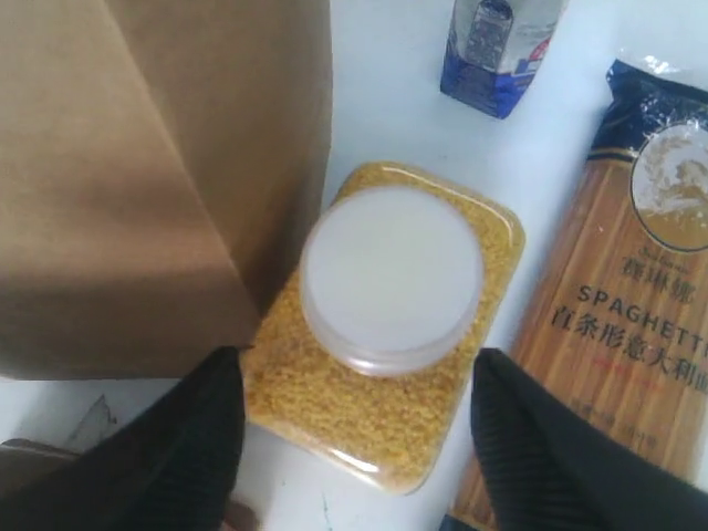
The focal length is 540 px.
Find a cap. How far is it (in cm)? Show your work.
Location: (393, 278)
Endpoints: (391, 186), (391, 375)
Apparent size = 375 - 186 = 189 px
True size: about 4.3 cm
Depth = focal length * true size / apparent size = 540 * 4.3 / 189 = 12.3 cm
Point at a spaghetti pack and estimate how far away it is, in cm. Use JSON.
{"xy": [631, 311], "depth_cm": 23.7}
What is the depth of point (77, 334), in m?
0.180
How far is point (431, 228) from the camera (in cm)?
12.2
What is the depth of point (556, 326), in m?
0.239
